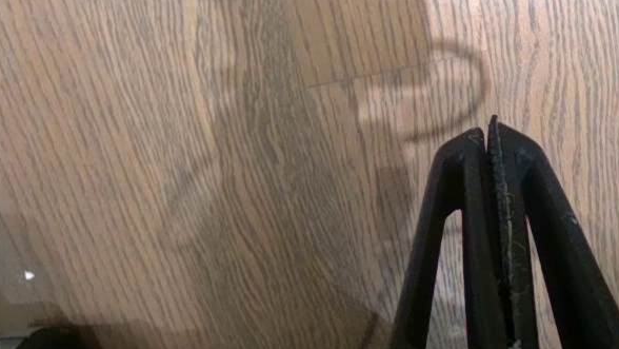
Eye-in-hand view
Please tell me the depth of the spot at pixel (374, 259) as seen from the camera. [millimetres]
510 millimetres
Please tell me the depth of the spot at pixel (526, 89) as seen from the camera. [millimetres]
444 millimetres
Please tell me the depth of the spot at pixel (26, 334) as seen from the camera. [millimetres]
510 millimetres
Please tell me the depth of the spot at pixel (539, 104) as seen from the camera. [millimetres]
447 millimetres
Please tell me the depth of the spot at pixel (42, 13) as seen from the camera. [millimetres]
472 millimetres
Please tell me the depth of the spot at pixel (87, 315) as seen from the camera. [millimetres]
564 millimetres
